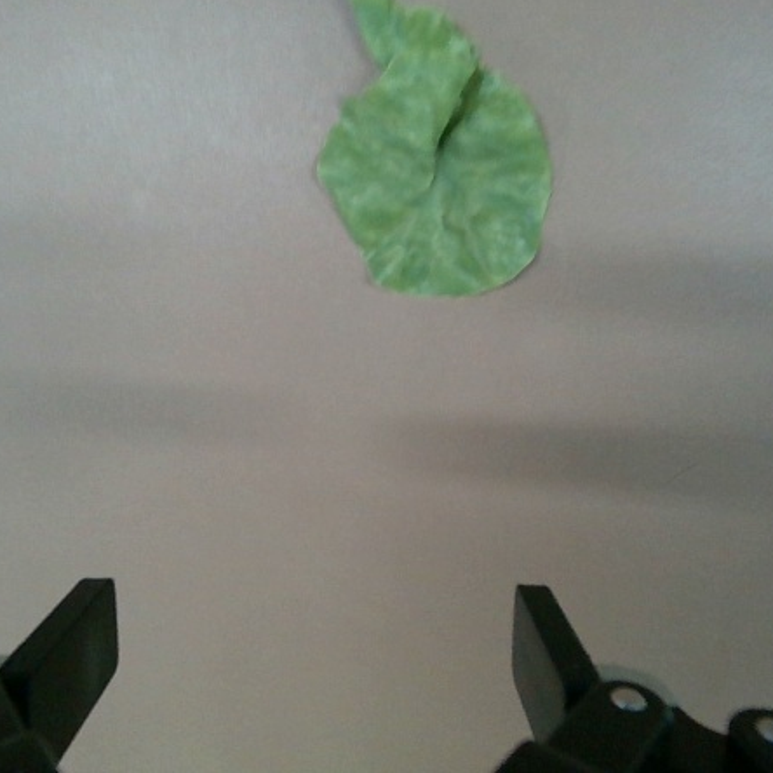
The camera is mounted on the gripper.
- Shift needed to aim at the lettuce at pixel [436, 181], excluding any forward motion in cm? Tell me briefly.
- It needs 4.7 centimeters to the right and 13.4 centimeters up.
- Determine the axial distance between the fingertips and the lettuce at pixel [436, 181]. I need it in cm. Tell me briefly.
- 17.1 centimeters ahead.
